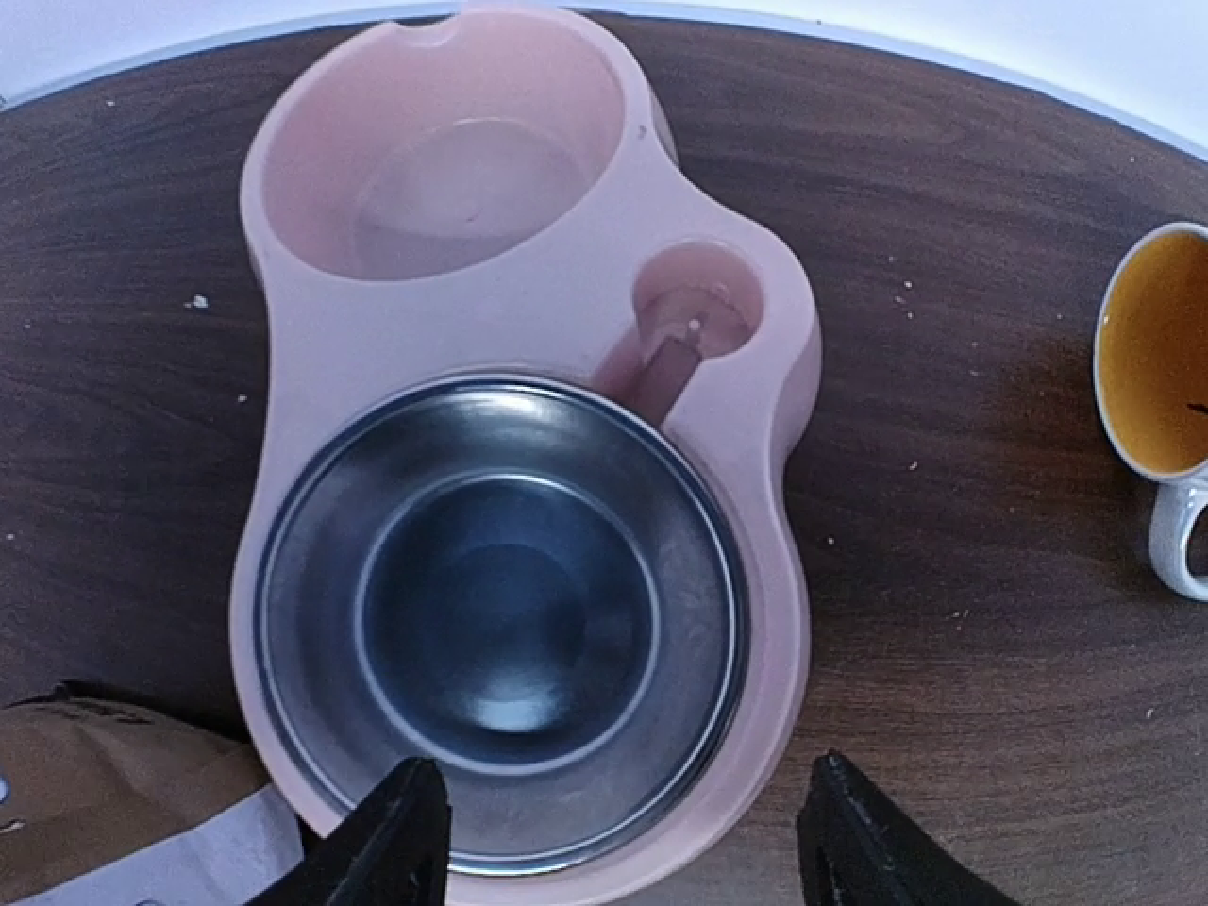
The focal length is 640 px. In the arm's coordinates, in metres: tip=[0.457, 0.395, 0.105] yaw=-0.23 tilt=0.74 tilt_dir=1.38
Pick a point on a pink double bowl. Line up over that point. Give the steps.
Pink double bowl: at (518, 570)
Spot straight below the gripper: (630, 755)
Gap right in the picture ≈ -0.027 m
Gap up in the picture ≈ 0.043 m
Picture right, in the arm's axes = (cos(yaw), sin(yaw)) = (cos(-0.23), sin(-0.23)) = (0.974, -0.228)
Picture up, in the arm's axes = (-sin(yaw), cos(yaw)) = (0.228, 0.974)
Move = gap right × picture right + gap up × picture up = -0.027 × (0.974, -0.228) + 0.043 × (0.228, 0.974) = (-0.016, 0.048) m
New position = tip + move = (0.457, 0.395) + (-0.016, 0.048) = (0.441, 0.443) m
Length of the move = √((-0.016)² + 0.048²) = 0.051 m
Lined up before the move (within 0.02 m)? 0.051 ≥ 0.02, so no
